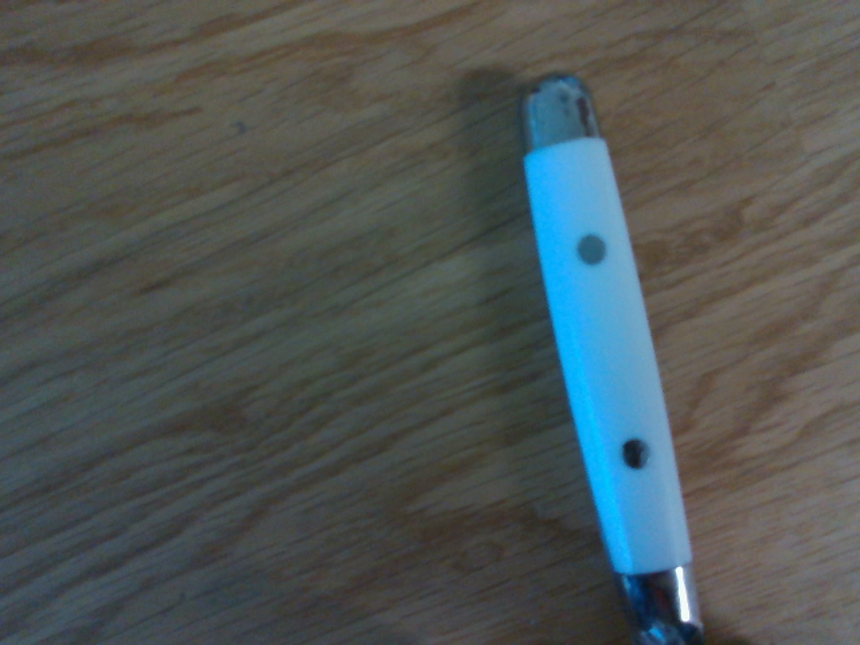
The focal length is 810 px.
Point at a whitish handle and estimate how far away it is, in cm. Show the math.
Location: (583, 241)
Edge pixels: (562, 143), (653, 572)
Size in the image = √((653 - 562)² + (572 - 143)²) = 439 px
Real size ≈ 6.7 cm
Distance = focal length × real size / size in the image = 810 × 6.7 / 439 = 12.4 cm
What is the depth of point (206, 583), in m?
0.129
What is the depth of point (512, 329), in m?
0.135
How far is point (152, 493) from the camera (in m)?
0.130
